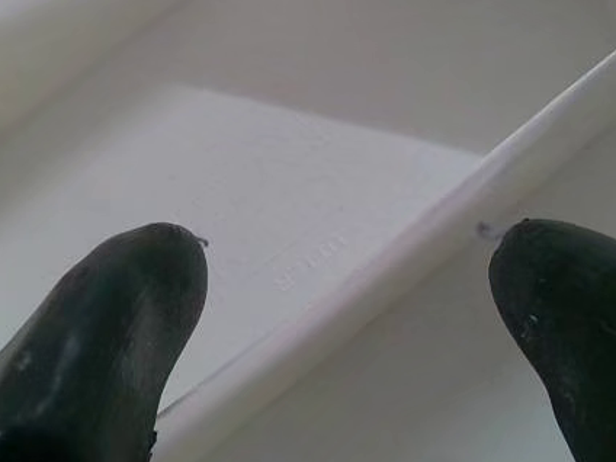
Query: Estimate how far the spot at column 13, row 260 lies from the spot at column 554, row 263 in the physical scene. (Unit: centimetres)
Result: Roughly 17.3 cm
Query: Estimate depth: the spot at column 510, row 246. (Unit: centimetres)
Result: Roughly 9.5 cm
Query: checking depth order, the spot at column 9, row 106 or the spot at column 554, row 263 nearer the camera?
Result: The spot at column 554, row 263
